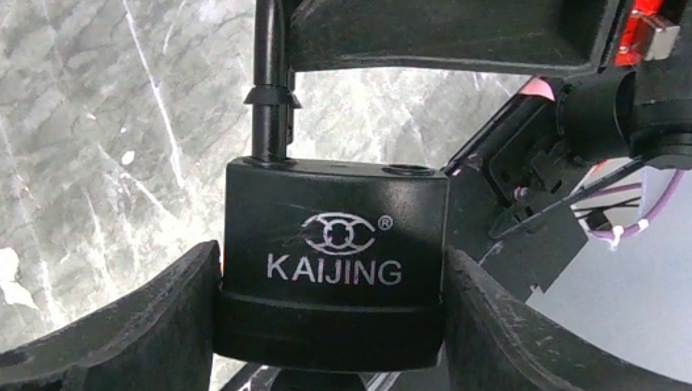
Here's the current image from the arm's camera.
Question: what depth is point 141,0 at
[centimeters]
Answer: 32.1 centimeters.

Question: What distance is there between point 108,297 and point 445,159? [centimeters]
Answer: 23.7 centimeters.

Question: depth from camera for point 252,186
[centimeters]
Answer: 12.8 centimeters.

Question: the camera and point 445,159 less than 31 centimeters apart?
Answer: Nope.

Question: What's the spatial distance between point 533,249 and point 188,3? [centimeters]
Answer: 29.9 centimeters.

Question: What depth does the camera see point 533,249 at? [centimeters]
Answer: 43.1 centimeters.

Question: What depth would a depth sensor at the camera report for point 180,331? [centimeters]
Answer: 10.4 centimeters.

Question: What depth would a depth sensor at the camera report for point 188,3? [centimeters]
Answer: 33.3 centimeters.

